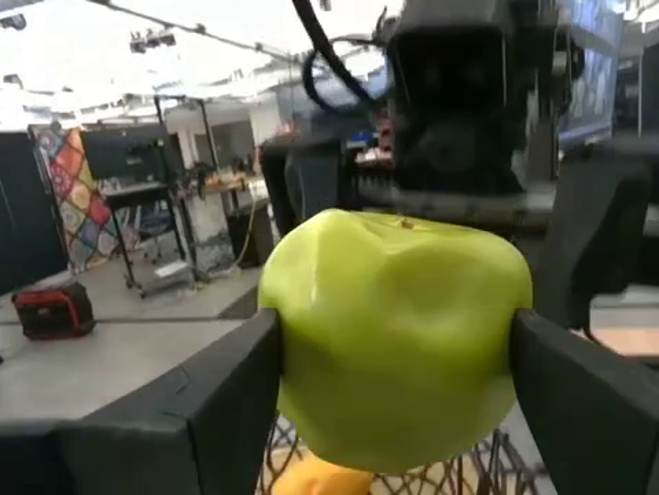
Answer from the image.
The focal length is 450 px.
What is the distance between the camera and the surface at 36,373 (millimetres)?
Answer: 2821 millimetres.
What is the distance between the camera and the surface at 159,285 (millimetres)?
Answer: 4117 millimetres.
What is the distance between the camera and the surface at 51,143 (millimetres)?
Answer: 4650 millimetres.
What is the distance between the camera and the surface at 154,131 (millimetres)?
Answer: 3797 millimetres.
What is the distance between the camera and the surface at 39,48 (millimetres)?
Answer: 4438 millimetres.
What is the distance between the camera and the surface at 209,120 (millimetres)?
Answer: 5077 millimetres.
